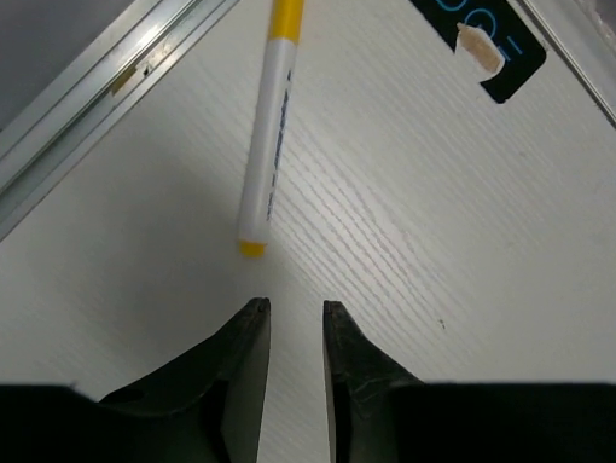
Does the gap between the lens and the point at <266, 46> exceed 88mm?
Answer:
yep
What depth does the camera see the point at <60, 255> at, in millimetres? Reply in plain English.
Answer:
In this image, the depth of the point at <60, 255> is roughly 205mm.
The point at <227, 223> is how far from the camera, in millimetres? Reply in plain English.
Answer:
In this image, the depth of the point at <227, 223> is roughly 214mm.
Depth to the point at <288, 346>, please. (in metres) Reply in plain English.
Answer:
The camera sees the point at <288, 346> at a depth of 0.221m.
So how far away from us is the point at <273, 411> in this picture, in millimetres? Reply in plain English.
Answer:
The point at <273, 411> lies at roughly 223mm from the camera.
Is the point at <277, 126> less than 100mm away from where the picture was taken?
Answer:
nope
